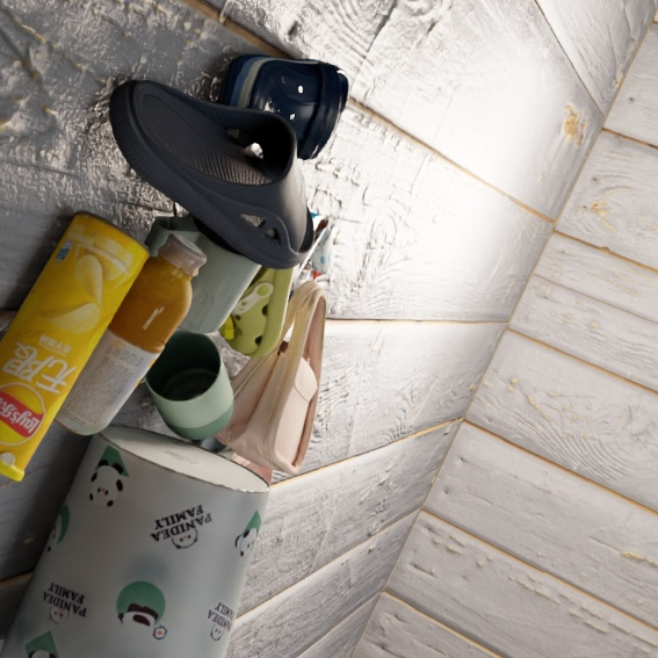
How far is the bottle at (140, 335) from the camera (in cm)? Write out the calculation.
Endpoints: (193, 243), (78, 434)
Real size ~ 19.1 cm
Size in pixels = sqrt((193 - 78)**2 + (434 - 243)**2) = 223 px
Focal length ~ 1060 px
Distance = focal length * real size / size in pixels = 1060 * 19.1 / 223 = 90.8 cm
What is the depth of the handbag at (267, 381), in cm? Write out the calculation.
Endpoints: (313, 280), (263, 476)
Real size ~ 24.8 cm
Size in pixels = sqrt((313 - 263)**2 + (476 - 280)**2) = 202 px
Distance = focal length * real size / size in pixels = 1060 * 24.8 / 202 = 130.1 cm
